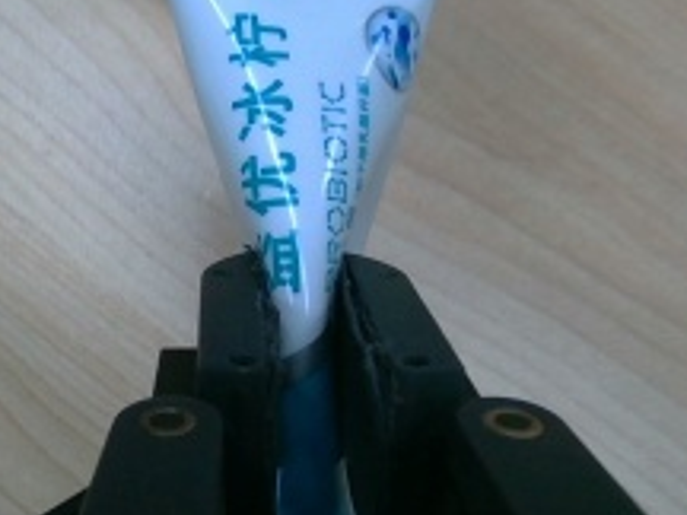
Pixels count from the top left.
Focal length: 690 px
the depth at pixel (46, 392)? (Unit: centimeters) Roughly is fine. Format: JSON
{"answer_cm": 15}

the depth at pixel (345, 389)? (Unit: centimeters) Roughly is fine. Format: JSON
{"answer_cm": 9}

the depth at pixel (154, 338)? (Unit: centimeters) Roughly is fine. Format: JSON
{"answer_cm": 16}

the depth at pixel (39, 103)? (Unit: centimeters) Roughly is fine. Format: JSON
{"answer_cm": 17}

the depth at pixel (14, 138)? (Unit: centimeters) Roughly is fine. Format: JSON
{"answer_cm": 16}

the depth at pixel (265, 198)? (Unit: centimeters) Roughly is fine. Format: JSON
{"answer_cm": 9}

